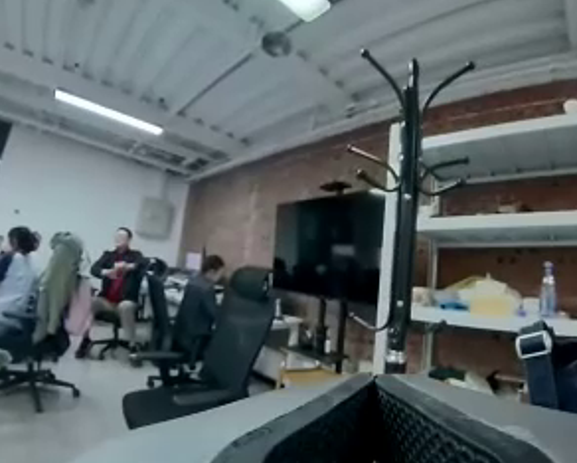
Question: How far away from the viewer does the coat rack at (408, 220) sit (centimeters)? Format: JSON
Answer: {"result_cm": 63.2}

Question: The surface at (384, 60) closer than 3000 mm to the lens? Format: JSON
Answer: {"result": true}

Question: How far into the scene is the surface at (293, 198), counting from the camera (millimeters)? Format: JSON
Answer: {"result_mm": 3038}

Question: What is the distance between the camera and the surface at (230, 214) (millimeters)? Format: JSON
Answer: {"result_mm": 3948}

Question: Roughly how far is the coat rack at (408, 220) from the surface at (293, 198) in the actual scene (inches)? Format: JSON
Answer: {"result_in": 95.9}

